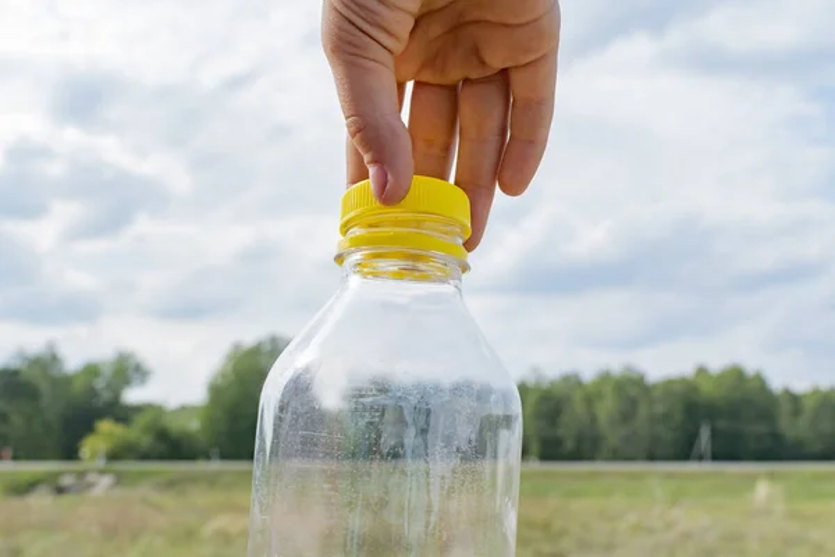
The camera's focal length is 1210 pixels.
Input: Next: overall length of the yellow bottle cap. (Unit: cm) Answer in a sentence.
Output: I'd guess 4.0 cm.
